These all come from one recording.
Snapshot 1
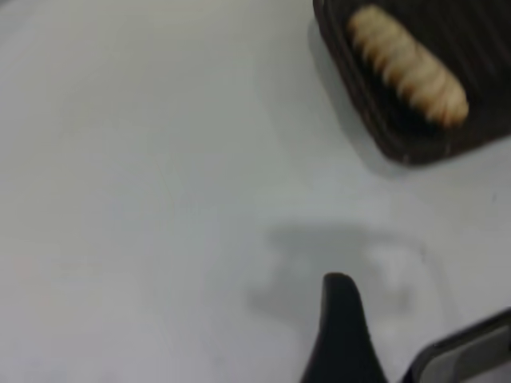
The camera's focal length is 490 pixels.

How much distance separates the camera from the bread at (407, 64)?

43.4 cm.

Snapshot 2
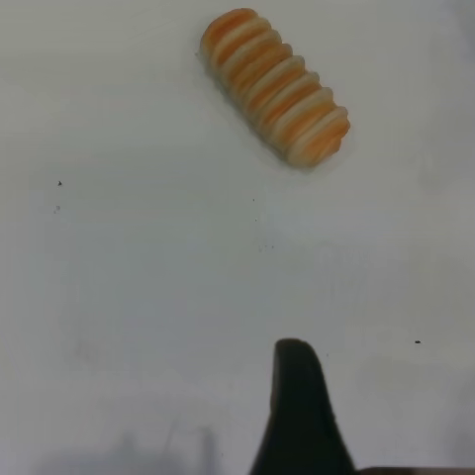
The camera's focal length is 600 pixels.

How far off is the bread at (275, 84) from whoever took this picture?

47.2 cm.

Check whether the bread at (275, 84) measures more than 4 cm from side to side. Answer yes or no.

Yes.

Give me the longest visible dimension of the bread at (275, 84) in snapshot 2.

14.6 cm.

